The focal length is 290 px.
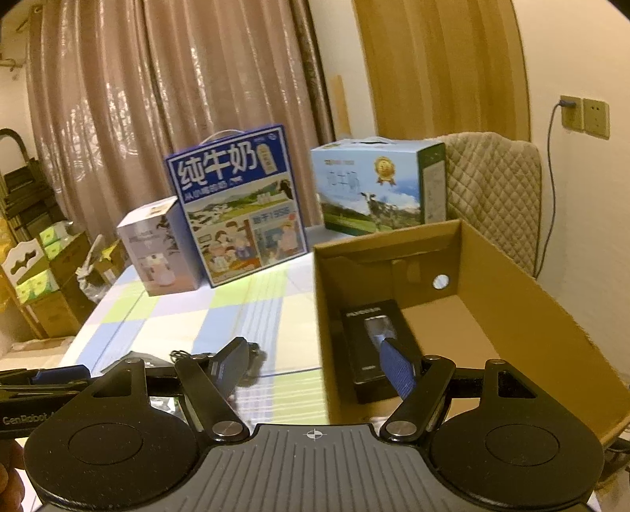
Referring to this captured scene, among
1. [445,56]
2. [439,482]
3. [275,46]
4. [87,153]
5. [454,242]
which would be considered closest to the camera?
[439,482]

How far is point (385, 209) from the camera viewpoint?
568mm

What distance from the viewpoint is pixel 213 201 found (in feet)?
1.70

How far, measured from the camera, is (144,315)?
1.748 feet

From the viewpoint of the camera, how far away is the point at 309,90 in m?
1.29

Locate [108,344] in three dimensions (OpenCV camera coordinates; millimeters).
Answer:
(-411, 168, 465)

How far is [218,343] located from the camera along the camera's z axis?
17.10 inches

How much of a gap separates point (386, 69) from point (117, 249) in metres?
1.18

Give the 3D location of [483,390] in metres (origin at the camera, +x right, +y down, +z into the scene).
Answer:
(0.046, 0.036, 0.065)

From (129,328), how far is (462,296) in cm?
61.4

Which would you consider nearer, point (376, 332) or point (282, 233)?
point (376, 332)

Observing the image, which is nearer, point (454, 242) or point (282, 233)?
point (454, 242)

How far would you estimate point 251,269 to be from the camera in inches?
23.61

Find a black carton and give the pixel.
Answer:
(374, 343)

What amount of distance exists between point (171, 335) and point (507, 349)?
0.52m

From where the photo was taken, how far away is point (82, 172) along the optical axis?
53.07 inches

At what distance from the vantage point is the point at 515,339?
26.8 centimetres

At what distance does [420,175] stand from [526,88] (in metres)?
0.57
